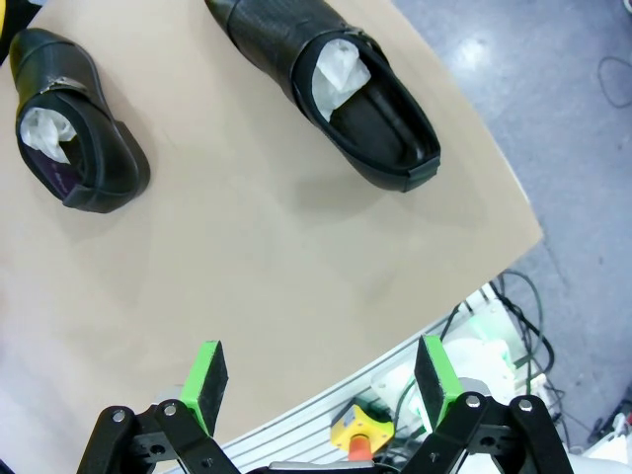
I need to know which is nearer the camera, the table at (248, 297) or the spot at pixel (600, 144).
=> table at (248, 297)
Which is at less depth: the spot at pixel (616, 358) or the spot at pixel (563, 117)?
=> spot at pixel (563, 117)
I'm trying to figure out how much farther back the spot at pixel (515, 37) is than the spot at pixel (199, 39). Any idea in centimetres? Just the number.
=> 74
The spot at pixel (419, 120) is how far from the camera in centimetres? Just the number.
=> 24
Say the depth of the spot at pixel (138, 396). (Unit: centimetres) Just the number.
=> 41
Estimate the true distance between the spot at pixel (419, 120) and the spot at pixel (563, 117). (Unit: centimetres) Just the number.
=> 130
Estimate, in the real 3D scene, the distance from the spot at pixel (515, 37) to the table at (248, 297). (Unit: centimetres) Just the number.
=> 134
